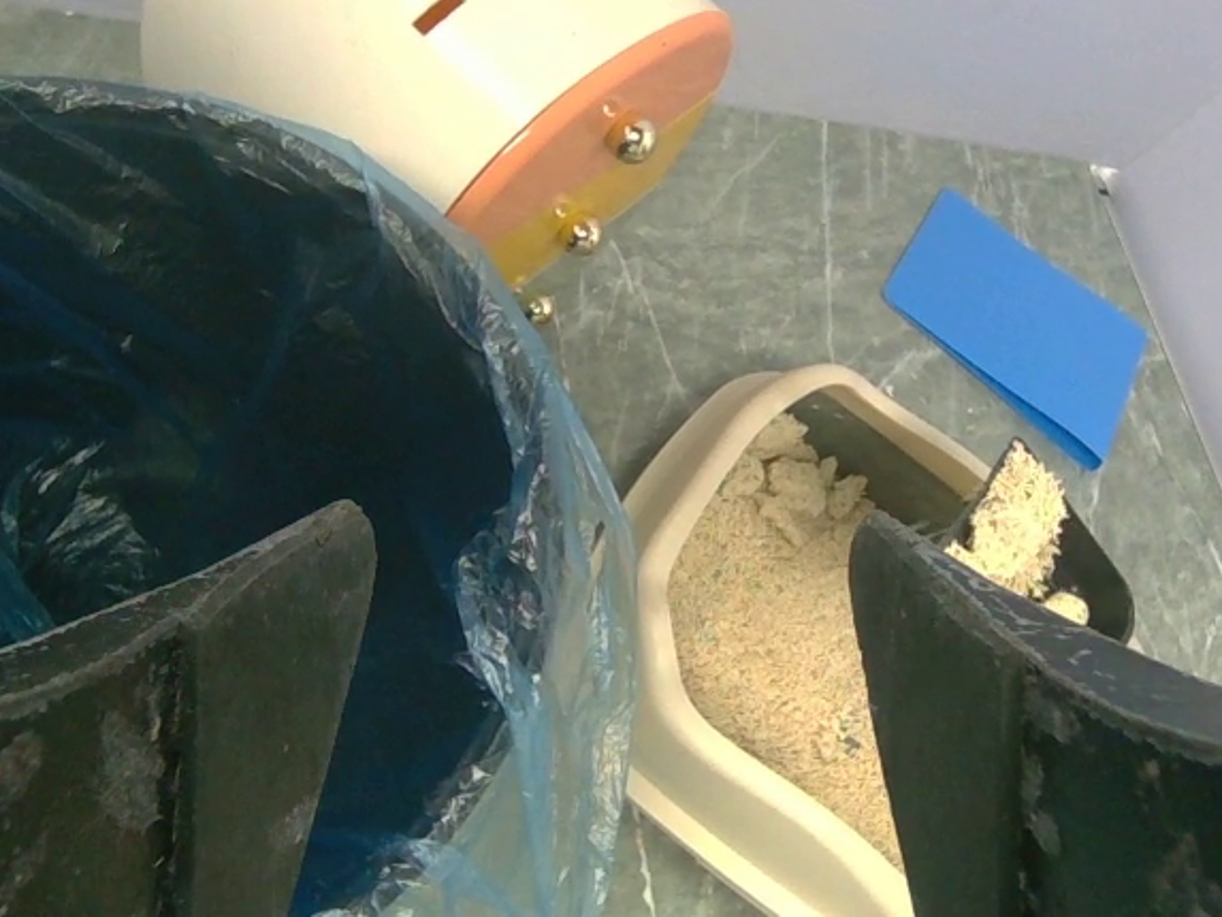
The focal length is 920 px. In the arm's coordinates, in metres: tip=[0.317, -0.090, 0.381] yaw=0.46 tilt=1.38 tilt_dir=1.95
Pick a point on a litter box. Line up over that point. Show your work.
Litter box: at (783, 851)
Where the gripper would land: (460, 650)
Offset right in the image ≈ 0.204 m
Offset up in the image ≈ -0.041 m
Image right, in the arm's axes = (cos(yaw), sin(yaw)) = (cos(0.46), sin(0.46)) = (0.896, 0.444)
Image up, in the arm's axes = (-sin(yaw), cos(yaw)) = (-0.444, 0.896)
Move = offset right * image right + offset up * image up = 0.204 * (0.896, 0.444) + (-0.041) * (-0.444, 0.896) = (0.201, 0.054) m
Target = tip + move = (0.317, -0.090) + (0.201, 0.054) = (0.518, -0.036) m
Distance to move = sqrt(0.201^2 + 0.054^2) = 0.208 m
Lined up already (within 0.02 m)? 0.208 >= 0.02, so no
